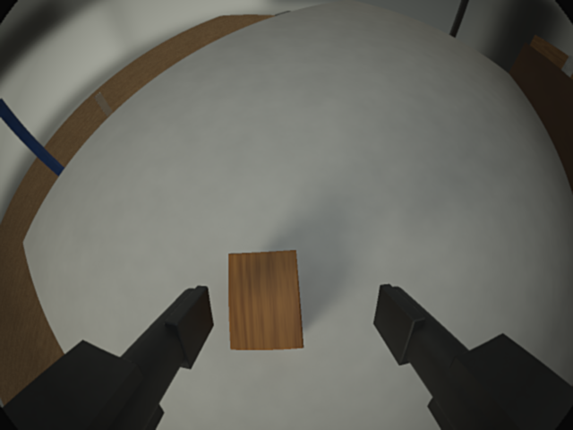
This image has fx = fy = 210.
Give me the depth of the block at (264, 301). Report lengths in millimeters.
110 mm
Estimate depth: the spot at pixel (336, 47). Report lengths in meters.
0.363 m
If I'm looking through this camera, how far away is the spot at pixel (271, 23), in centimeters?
45.8 cm
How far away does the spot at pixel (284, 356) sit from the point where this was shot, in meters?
0.139 m
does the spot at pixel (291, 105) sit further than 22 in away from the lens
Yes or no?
No
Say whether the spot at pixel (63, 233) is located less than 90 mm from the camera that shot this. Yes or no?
No
